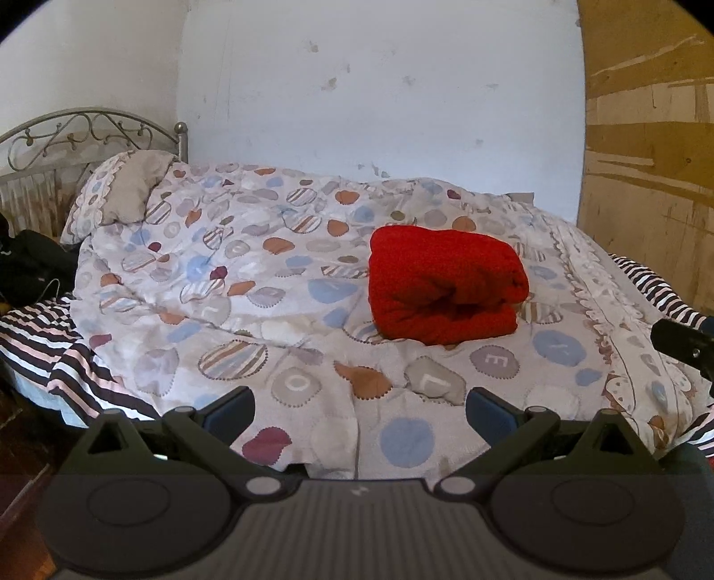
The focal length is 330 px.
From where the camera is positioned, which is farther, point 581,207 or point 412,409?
point 581,207

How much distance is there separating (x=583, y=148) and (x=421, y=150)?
0.915m

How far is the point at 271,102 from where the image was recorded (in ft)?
4.868

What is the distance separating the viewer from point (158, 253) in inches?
25.99

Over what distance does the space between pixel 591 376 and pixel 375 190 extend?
670 millimetres

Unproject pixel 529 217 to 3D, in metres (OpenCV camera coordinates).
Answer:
(0.473, -0.258, 0.819)

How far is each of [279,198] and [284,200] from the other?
0.049 feet

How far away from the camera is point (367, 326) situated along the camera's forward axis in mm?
392

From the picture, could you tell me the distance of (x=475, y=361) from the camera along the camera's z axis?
1.127ft

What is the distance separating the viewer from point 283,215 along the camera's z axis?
72.1 centimetres

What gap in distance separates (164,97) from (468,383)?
2085mm

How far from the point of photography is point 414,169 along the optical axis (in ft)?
5.087

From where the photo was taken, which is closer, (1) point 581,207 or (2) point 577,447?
(2) point 577,447

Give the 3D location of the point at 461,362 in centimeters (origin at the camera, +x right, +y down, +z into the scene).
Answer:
(10.8, 5.7, 34.1)

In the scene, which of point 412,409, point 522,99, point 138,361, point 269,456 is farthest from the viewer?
point 522,99

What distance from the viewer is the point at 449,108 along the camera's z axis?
138.8 cm

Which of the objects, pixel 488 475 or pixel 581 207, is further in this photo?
pixel 581 207

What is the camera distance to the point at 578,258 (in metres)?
0.638

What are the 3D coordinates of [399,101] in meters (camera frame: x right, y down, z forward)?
(0.191, -1.034, 1.414)

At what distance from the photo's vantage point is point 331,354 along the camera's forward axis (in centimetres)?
35.2

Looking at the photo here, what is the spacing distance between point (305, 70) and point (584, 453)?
6.169 feet

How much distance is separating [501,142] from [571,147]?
16.18 inches

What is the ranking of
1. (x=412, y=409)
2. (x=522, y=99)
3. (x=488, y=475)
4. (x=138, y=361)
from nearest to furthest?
(x=488, y=475)
(x=412, y=409)
(x=138, y=361)
(x=522, y=99)
